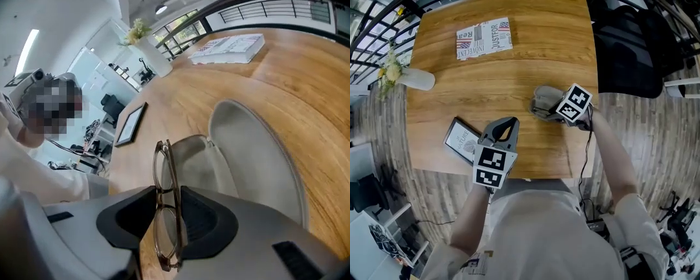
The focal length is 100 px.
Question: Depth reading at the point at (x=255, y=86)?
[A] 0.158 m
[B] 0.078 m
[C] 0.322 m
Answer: [A]

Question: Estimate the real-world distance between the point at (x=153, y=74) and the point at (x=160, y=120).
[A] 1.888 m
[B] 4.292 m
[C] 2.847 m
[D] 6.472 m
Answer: [B]

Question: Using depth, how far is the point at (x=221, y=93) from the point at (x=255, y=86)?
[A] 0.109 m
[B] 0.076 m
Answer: [B]

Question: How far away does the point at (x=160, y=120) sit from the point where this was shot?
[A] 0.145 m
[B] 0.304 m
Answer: [B]

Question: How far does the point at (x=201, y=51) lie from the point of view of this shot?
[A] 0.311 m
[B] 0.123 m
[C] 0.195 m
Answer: [A]

